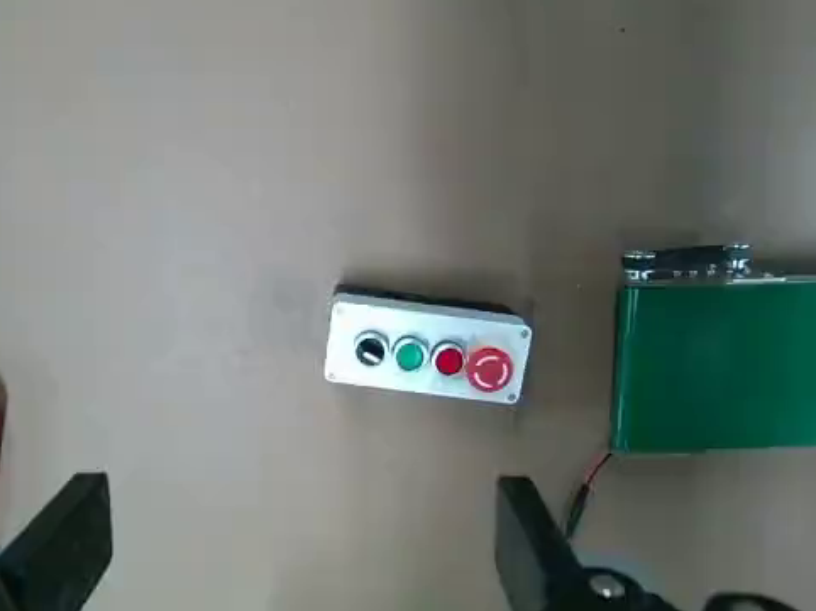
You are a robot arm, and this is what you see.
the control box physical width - 7.9 cm
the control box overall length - 17.0 cm
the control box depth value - 55.0 cm
